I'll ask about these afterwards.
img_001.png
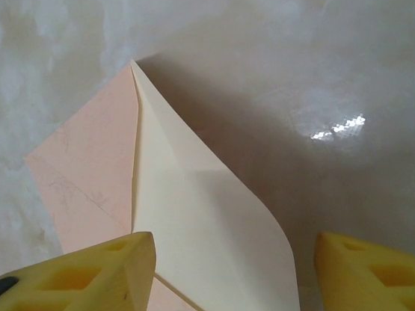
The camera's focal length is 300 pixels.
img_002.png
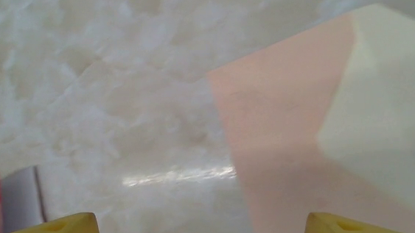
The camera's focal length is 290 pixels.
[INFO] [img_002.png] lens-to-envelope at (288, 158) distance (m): 0.205
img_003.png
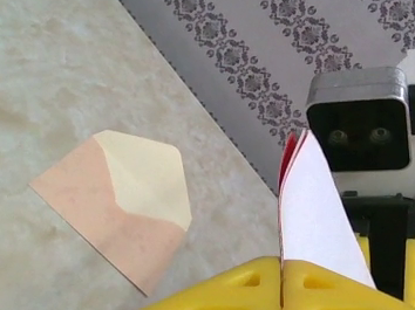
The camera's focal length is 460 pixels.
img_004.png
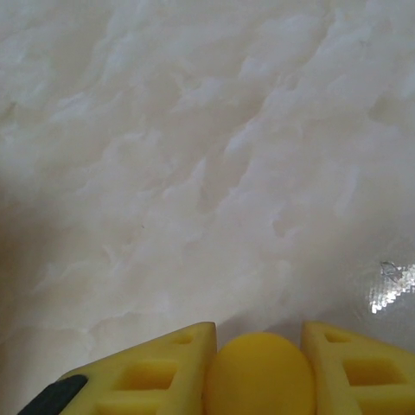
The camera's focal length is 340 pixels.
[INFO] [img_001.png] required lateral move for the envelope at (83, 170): left
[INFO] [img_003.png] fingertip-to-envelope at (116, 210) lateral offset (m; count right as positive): -0.179
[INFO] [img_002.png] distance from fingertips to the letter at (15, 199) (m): 0.292
